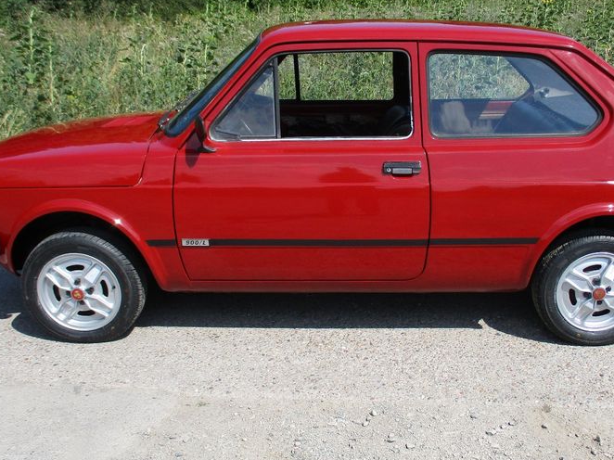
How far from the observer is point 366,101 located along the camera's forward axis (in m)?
5.45

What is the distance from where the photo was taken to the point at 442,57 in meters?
4.37

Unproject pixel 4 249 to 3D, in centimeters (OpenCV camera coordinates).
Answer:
(-176, 11, 461)

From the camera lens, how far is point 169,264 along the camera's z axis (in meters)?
4.52

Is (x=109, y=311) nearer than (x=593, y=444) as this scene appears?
No

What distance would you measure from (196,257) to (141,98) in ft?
16.1

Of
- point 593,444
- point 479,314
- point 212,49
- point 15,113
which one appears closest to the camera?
point 593,444

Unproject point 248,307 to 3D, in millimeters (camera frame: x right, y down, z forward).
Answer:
(-386, 510, 5163)

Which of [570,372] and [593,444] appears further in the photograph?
[570,372]

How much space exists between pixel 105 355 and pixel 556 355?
102 inches

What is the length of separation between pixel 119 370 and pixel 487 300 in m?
2.42

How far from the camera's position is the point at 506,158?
4249 mm

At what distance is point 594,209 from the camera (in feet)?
13.9

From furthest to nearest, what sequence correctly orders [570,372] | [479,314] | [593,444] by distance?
[479,314]
[570,372]
[593,444]

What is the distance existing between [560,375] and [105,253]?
8.61 ft

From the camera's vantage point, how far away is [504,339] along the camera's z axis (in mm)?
4598

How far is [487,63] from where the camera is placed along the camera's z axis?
450 cm

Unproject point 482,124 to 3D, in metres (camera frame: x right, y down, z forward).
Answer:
(1.01, -0.60, 4.37)

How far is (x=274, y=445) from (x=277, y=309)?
161cm

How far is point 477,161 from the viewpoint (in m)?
4.24

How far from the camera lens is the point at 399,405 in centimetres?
389

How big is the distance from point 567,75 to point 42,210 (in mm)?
3078

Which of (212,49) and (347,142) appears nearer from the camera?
(347,142)
